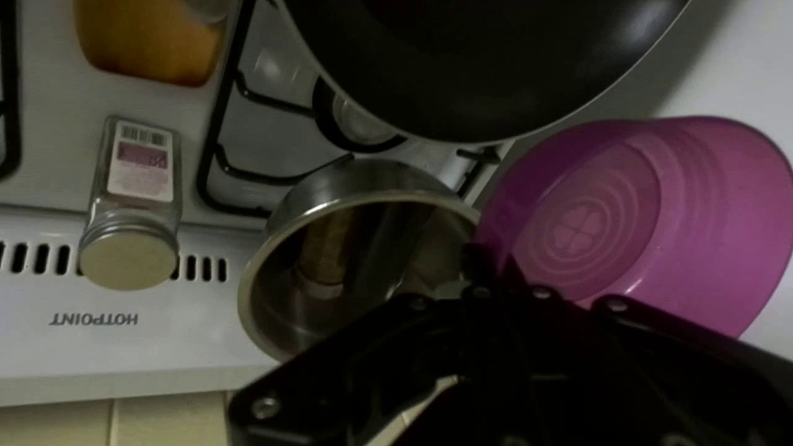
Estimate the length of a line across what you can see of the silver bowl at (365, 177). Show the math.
Physical span ≈ 14.1 cm
Opposite edges: (237, 295), (453, 192)
Span in the image = √((453 − 237)² + (295 − 192)²) = 239 px
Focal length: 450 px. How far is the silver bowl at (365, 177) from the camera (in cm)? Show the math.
Depth = focal length × physical span / span in the image = 450 × 14.1 / 239 = 26.5 cm
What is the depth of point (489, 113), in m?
0.300
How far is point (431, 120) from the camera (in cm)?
27.7
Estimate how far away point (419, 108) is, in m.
0.272
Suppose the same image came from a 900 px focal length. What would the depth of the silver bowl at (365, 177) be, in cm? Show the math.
Depth = focal length × physical span / span in the image = 900 × 14.1 / 239 = 53.1 cm
